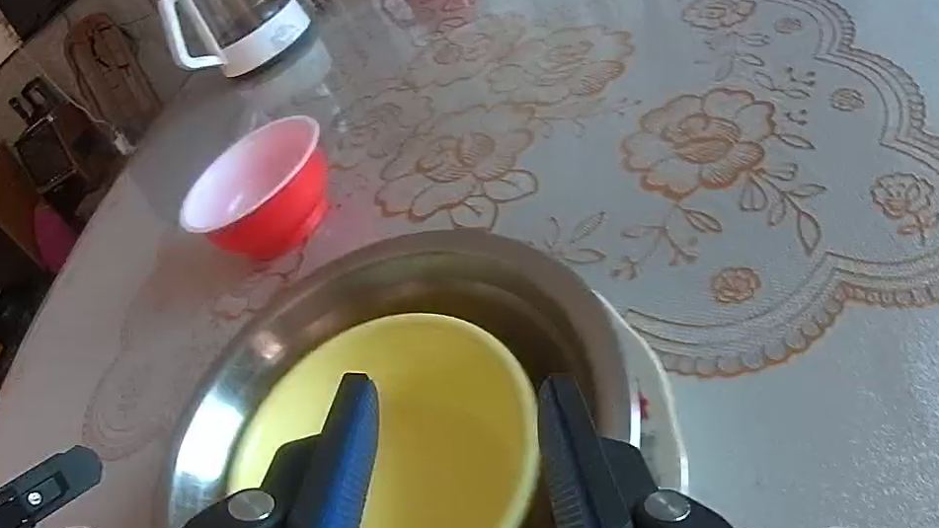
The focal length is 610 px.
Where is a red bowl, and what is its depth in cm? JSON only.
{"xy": [270, 165], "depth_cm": 43.3}
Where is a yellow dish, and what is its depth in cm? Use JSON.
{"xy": [456, 468], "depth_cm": 17.1}
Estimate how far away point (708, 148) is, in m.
0.300
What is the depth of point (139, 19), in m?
2.040
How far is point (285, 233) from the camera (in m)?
0.378
